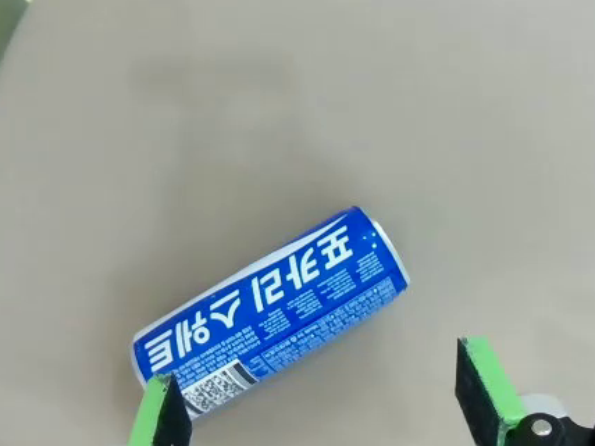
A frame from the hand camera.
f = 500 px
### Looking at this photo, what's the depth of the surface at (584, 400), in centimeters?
approximately 30.5 cm

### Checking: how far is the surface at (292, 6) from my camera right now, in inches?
approximately 10.0 in

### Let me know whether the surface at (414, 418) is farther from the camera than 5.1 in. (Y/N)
Y

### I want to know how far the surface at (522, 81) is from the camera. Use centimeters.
approximately 27.4 cm

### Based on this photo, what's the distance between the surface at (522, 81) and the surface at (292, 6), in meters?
approximately 0.142 m

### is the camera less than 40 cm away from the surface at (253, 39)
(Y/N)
Y

